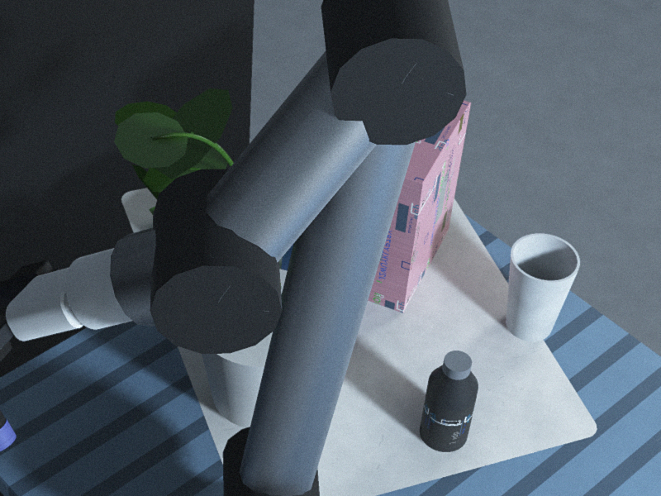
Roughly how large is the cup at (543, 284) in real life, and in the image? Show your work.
Real size: about 12.8 cm
Endpoints: (539, 340), (547, 234)
Apparent size = sqrt((547 - 539)^2 + (340 - 234)^2) = 106 px
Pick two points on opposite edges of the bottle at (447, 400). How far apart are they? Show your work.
Real size: about 5.2 cm
Endpoints: (426, 396), (473, 405)
Apparent size = sqrt((473 - 426)^2 + (405 - 396)^2) = 48 px
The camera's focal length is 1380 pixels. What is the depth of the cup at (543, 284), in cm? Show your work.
Distance from the camera = focal length * real size / apparent size = 1380 * 12.8 / 106 = 166.6 cm
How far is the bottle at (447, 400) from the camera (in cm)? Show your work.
Distance from the camera = focal length * real size / apparent size = 1380 * 5.2 / 48 = 149.5 cm
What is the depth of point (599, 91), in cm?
329.3
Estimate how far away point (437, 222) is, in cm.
168.9
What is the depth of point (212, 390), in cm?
152.1
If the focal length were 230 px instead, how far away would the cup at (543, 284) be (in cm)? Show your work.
Distance from the camera = focal length * real size / apparent size = 230 * 12.8 / 106 = 27.8 cm
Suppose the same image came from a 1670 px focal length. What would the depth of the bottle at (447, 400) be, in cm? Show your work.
Distance from the camera = focal length * real size / apparent size = 1670 * 5.2 / 48 = 180.9 cm
